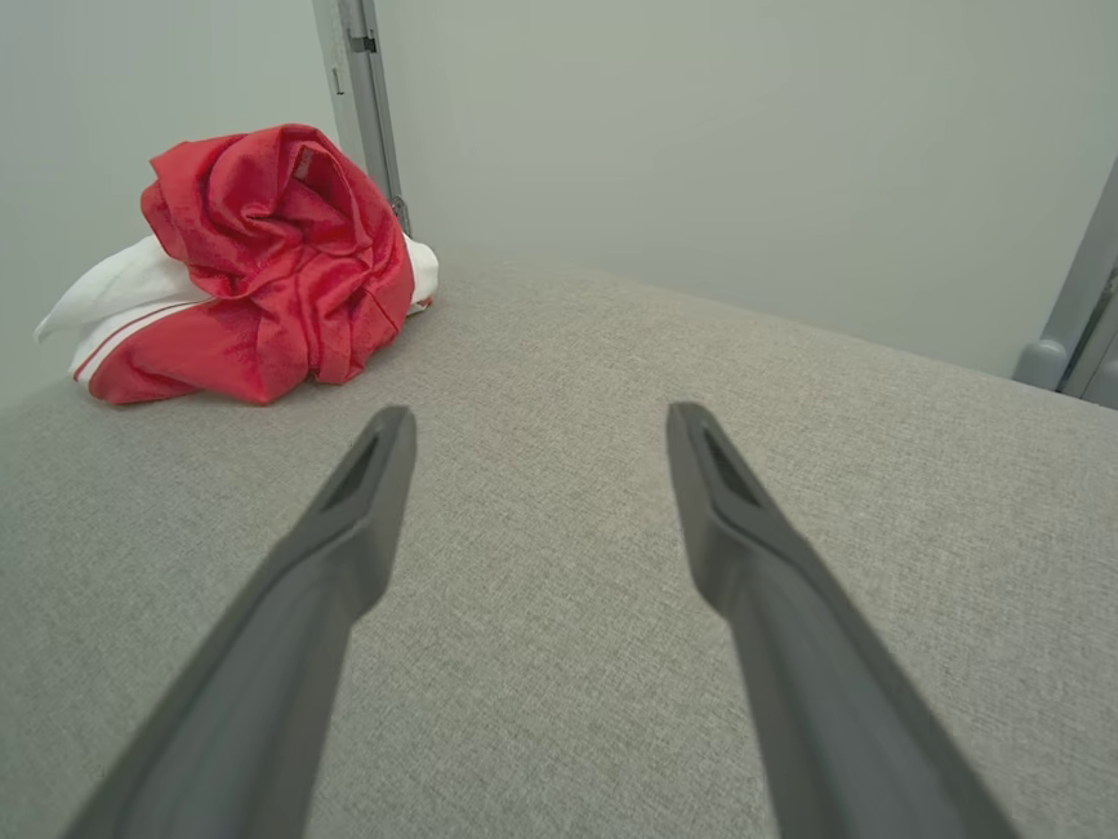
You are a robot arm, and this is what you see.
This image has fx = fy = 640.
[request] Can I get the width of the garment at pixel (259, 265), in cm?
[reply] Something like 21 cm.
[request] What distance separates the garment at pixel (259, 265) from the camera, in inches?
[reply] Somewhere near 15 in.
